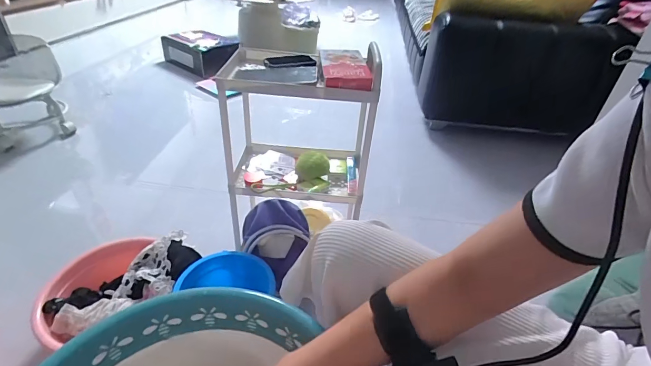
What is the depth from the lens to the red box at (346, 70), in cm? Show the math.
Edge pixels: (322, 73), (372, 73)
Physical size across the line of sight ~ 10.0 cm
Apparent size = 372 - 322 = 50 px
Focal length ~ 360 px
Depth = focal length * physical size / apparent size = 360 * 10.0 / 50 = 72.0 cm
